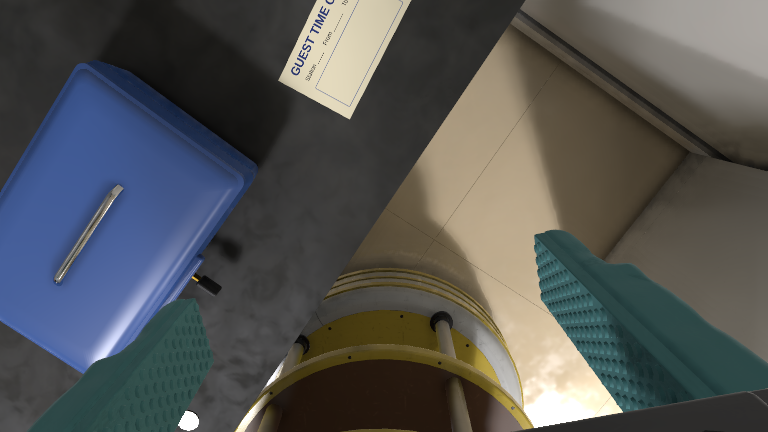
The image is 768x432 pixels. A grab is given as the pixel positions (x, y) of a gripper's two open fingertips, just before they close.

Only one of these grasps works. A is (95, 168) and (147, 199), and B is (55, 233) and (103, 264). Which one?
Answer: B

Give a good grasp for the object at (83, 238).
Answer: [[72, 226], [102, 247]]

